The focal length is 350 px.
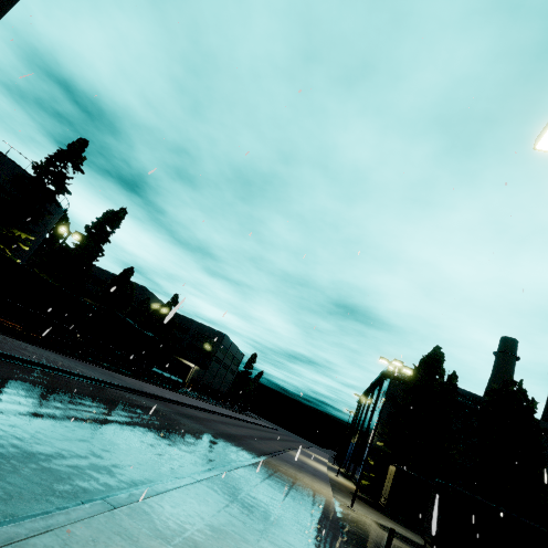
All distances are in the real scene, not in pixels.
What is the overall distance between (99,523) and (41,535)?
1240 millimetres

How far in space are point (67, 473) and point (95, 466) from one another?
1.29 m

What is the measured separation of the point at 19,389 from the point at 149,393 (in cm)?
1914

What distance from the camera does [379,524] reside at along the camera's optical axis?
22.5 metres

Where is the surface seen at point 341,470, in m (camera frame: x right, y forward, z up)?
(12.31, 64.85, -35.66)

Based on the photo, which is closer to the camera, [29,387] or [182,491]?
[182,491]

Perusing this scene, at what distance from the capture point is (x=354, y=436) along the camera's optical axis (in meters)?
71.9

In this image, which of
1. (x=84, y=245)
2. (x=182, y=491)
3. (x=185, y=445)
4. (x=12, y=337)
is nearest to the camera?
(x=182, y=491)

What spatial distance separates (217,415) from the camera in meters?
48.1

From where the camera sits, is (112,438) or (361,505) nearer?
(112,438)

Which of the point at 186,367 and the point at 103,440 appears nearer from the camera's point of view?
the point at 103,440

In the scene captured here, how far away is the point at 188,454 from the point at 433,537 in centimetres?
1081

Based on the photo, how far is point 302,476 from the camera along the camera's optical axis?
2558cm

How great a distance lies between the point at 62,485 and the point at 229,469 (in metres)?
9.52

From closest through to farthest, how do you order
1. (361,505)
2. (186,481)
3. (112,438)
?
(186,481) < (112,438) < (361,505)

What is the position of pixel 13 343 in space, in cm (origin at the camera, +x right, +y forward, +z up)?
(-1570, 2132, -417)

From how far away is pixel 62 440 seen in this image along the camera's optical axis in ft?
32.5

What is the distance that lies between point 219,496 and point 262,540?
2363 millimetres

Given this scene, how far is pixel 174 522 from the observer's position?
24.5 feet

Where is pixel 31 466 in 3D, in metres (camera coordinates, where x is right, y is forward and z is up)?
(-5.09, 7.45, -4.04)

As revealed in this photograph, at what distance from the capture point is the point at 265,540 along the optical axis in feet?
29.7

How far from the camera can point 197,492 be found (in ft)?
33.5

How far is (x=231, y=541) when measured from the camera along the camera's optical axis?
26.0 ft
